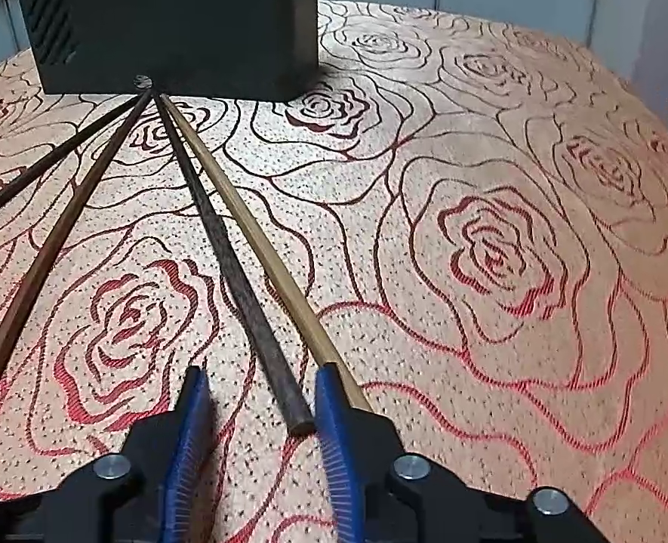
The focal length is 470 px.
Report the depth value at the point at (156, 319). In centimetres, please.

Roughly 14.6cm.

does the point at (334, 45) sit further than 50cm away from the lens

No

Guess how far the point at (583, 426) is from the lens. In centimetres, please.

It's about 12.5cm away.

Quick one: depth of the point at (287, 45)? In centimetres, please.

It's about 24.6cm away.

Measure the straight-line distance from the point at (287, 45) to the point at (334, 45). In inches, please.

Approximately 4.8in.

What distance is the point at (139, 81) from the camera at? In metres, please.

The depth is 0.274m.

